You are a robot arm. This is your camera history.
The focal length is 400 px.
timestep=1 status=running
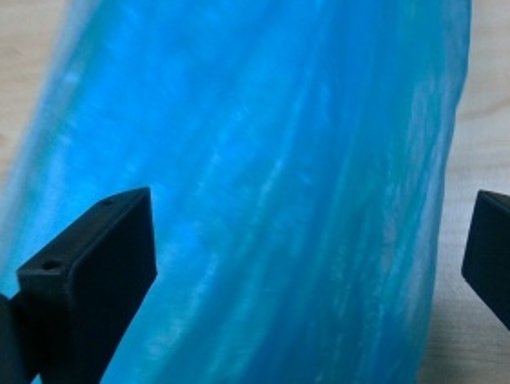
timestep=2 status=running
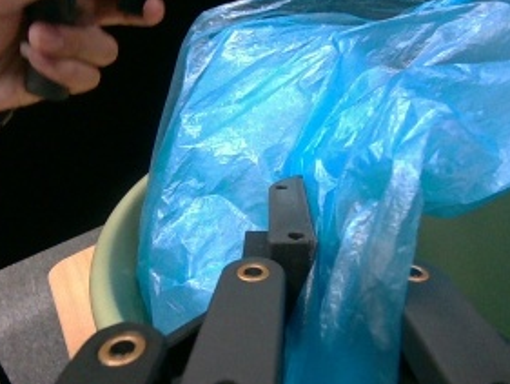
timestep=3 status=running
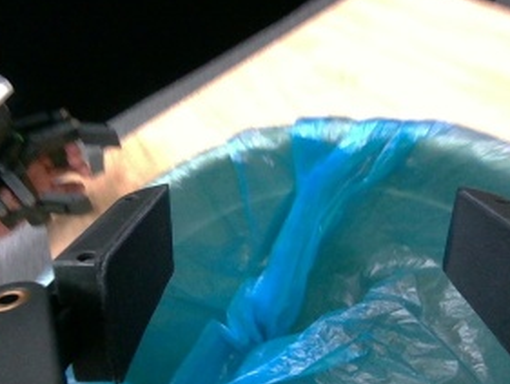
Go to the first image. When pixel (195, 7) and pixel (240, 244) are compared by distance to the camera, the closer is pixel (240, 244).
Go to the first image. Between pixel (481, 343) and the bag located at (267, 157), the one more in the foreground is pixel (481, 343).
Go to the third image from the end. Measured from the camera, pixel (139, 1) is 21 cm away.
